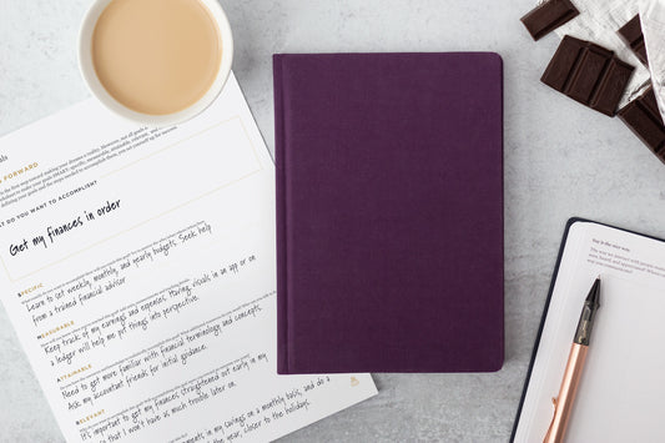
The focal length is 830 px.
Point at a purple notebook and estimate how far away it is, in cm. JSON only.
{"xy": [388, 212], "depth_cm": 55.1}
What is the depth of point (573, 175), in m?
0.568
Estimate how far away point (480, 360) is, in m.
0.556
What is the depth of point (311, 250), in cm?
55.3
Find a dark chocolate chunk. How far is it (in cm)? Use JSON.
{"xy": [588, 74], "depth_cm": 55.4}
